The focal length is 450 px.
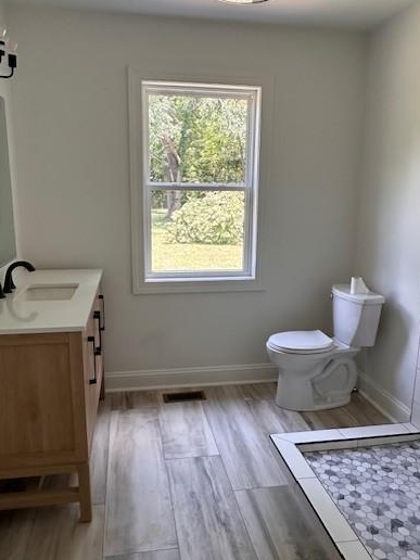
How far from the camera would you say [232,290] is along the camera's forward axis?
10.5 feet

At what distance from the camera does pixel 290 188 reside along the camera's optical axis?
123 inches

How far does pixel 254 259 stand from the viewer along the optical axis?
3.18 meters

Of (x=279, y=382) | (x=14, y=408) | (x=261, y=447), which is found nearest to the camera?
(x=14, y=408)

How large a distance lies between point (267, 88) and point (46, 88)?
1393 millimetres

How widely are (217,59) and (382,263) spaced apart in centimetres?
169

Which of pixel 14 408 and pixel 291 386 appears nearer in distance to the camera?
pixel 14 408

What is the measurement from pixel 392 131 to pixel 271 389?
1.88 metres

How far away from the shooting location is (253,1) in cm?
192

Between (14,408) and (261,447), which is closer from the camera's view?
(14,408)

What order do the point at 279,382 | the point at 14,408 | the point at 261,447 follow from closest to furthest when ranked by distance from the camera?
the point at 14,408 → the point at 261,447 → the point at 279,382

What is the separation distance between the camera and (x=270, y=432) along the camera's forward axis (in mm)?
2644

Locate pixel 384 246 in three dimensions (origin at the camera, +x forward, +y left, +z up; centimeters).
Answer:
(292, -113, 21)

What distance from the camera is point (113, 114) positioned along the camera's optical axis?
2.83m

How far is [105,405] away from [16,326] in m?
1.38

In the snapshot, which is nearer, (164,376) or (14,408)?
(14,408)

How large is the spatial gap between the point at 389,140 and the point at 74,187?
6.58ft

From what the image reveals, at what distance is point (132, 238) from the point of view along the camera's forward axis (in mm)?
2975

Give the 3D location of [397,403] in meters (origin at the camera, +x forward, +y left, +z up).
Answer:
(2.79, -1.16, -0.76)

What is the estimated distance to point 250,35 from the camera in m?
2.91

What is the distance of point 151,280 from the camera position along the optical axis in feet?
10.1

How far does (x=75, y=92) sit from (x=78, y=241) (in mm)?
908

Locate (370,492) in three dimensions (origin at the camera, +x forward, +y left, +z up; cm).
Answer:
(210, -75, -99)
